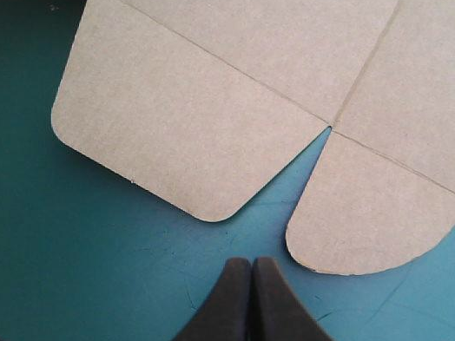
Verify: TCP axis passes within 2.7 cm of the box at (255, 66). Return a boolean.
false
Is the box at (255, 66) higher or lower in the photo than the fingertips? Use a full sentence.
The box at (255, 66) is higher in the photo.
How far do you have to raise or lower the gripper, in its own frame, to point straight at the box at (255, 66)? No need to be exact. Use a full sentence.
The gripper's vertical error to the box at (255, 66), expressed in its own frame, is 4 cm up.
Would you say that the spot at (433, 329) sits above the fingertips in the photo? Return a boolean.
False.
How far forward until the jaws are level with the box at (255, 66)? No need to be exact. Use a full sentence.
Ignoring sideways offset, the box at (255, 66) is ahead of the fingertips along the gripper's pointing direction by 17 cm.
